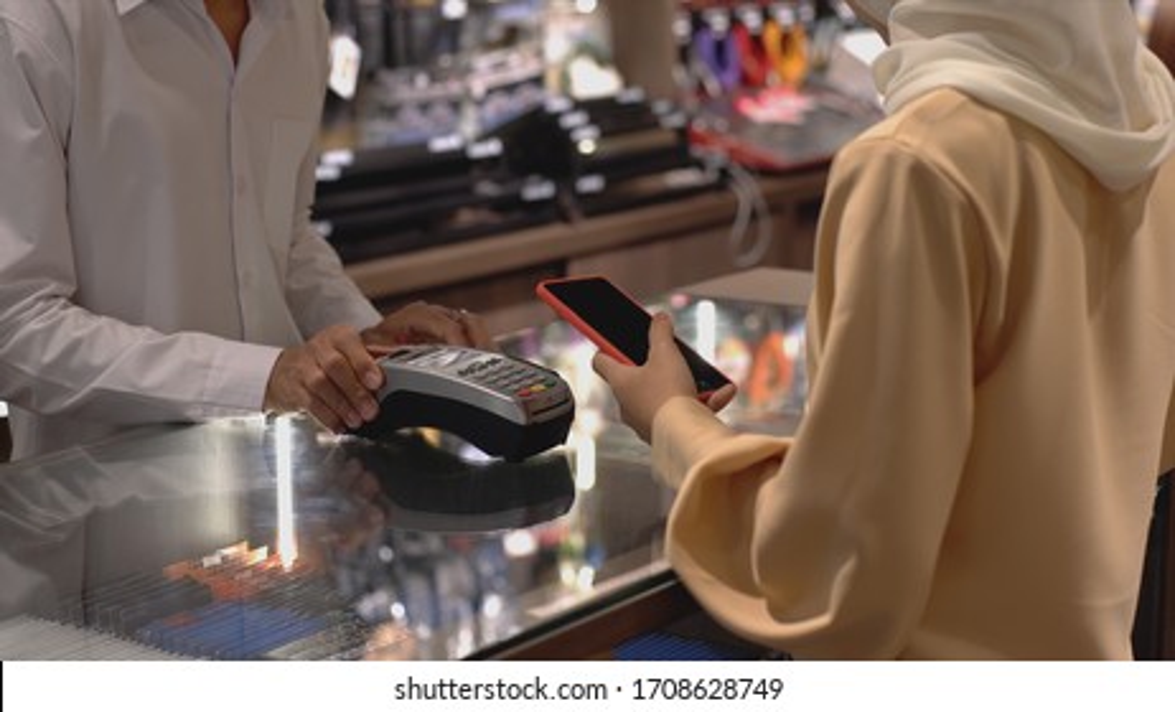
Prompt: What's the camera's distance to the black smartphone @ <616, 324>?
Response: 207.9 centimetres

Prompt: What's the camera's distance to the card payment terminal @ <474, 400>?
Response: 214.2 centimetres

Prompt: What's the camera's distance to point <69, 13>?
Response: 240.4 centimetres

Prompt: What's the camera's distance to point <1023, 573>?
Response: 178.8 centimetres

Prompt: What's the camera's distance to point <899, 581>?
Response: 173.6 centimetres

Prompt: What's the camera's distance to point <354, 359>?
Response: 221.2 centimetres

